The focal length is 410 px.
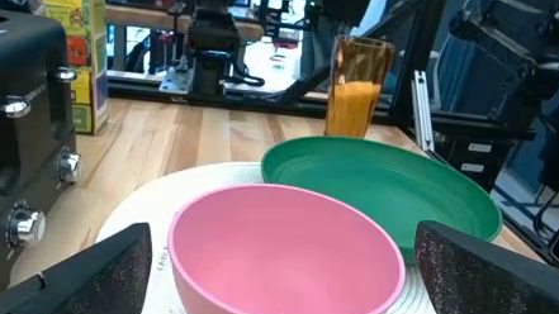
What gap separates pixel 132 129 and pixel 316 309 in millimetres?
403

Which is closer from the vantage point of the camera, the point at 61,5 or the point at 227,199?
the point at 227,199

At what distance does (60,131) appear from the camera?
0.35m

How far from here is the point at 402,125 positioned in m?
0.79

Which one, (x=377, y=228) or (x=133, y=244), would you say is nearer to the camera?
(x=133, y=244)

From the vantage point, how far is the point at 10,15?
0.35 m

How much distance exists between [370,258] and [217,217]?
0.12m

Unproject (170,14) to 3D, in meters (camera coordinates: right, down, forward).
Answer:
(-0.522, -0.678, 1.934)

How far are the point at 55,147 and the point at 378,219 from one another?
0.34 meters

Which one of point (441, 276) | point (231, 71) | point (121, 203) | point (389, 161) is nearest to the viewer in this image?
point (441, 276)

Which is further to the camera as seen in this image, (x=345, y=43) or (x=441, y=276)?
(x=345, y=43)

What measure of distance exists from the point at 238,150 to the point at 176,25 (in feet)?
5.07

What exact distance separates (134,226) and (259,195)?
0.762 ft

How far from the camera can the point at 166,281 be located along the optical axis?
316mm

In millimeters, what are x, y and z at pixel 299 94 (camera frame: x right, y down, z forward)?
(35, -114, 759)

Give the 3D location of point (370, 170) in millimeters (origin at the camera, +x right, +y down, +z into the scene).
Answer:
(121, 18, 561)

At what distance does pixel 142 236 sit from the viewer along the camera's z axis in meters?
0.10

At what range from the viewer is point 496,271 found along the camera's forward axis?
80 millimetres

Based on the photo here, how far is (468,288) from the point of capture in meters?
0.09

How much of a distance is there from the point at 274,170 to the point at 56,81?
0.832 feet

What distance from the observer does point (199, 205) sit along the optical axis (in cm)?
29.5

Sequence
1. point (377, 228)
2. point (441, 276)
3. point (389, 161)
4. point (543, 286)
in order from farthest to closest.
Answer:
point (389, 161) > point (377, 228) > point (441, 276) > point (543, 286)

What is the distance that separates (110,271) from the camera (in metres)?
0.08
